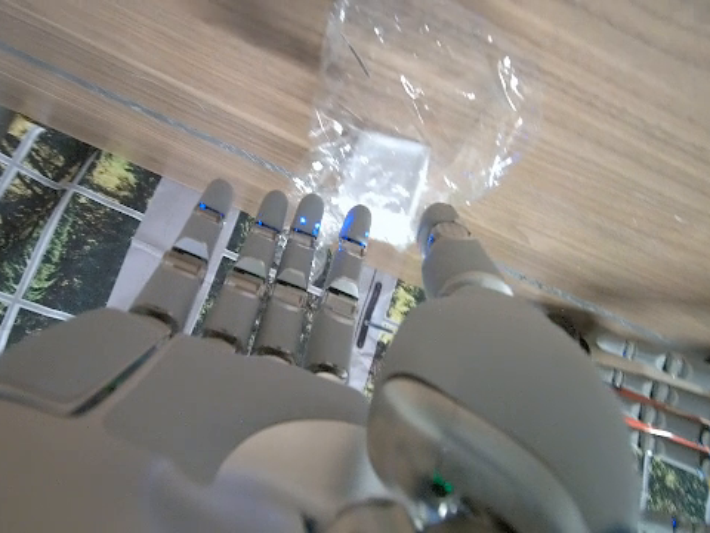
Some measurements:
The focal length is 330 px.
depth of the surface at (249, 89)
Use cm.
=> 25.2 cm
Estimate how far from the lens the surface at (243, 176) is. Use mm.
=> 436 mm
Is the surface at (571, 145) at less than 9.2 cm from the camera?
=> No
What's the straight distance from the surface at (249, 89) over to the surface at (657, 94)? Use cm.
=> 23.9 cm
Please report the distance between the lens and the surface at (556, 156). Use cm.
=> 21.6 cm
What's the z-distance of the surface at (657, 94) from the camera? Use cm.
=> 16.2 cm
